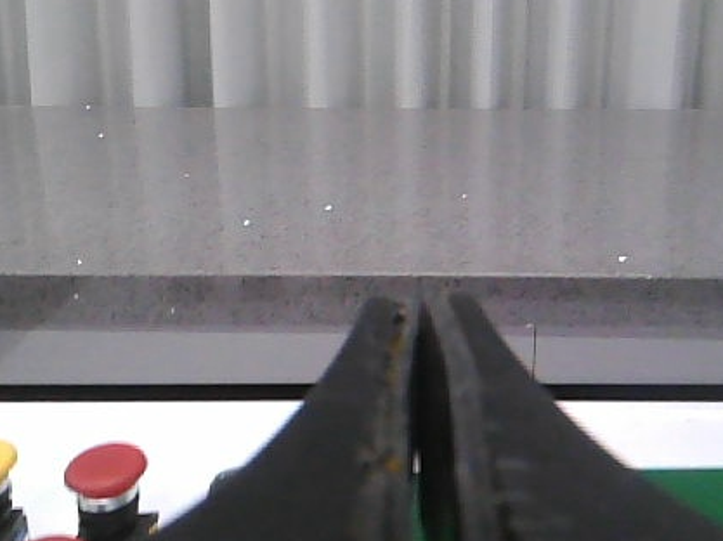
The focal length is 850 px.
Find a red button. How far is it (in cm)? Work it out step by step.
Position in the image: (106, 470)
Endpoints: (66, 471), (143, 471)
Apparent size = 143 - 66 = 77 px
True size ~ 3.6 cm
Distance from the camera = focal length * true size / apparent size = 850 * 3.6 / 77 = 39.7 cm
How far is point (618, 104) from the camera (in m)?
1.190
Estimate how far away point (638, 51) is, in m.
1.162
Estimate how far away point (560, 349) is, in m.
0.612
